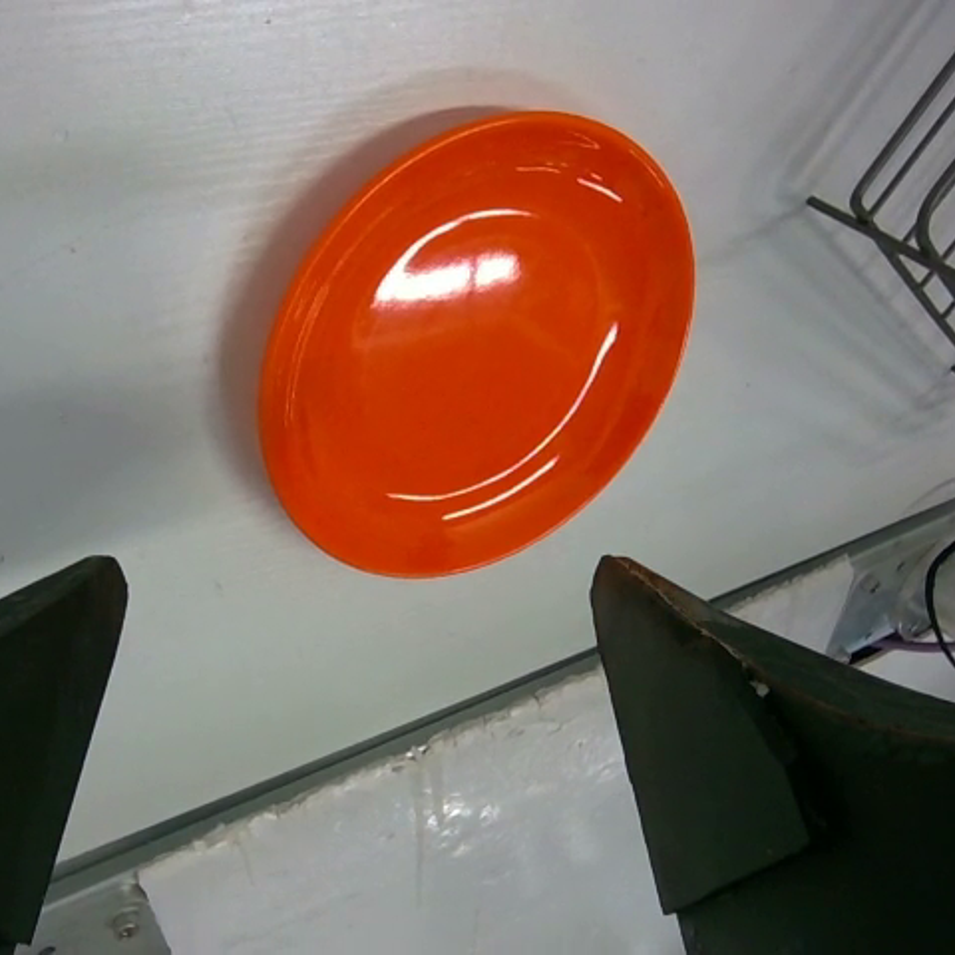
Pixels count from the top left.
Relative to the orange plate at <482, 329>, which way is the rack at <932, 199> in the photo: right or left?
right

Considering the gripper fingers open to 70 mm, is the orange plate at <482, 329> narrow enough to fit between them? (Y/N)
N

